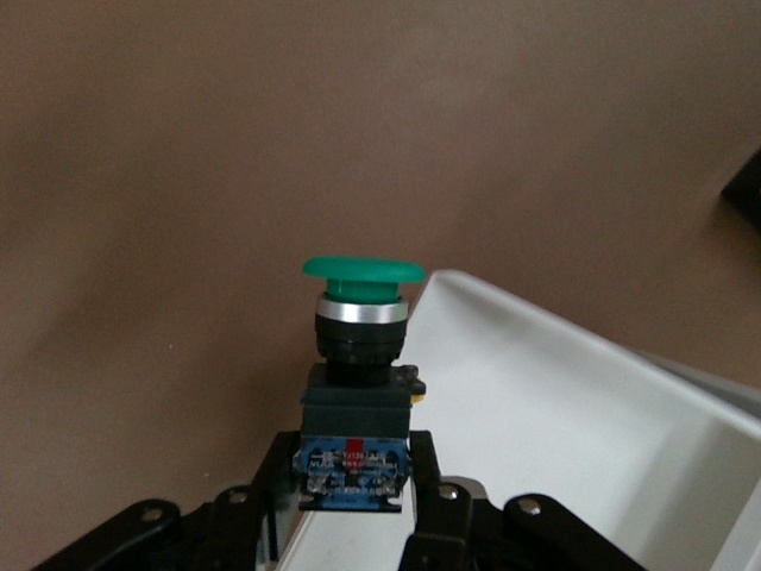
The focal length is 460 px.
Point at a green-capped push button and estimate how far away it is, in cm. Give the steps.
Pixel: (358, 280)
Edge pixels: (362, 304), (365, 259)
Apparent size = sqrt((365 - 362)^2 + (304 - 259)^2) = 45 px
Actual size ≈ 1.3 cm
Distance from the camera = focal length * actual size / apparent size = 460 * 1.3 / 45 = 13.3 cm
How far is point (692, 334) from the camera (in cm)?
33.8
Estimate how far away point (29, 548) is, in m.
0.316
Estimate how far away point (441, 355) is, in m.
0.246
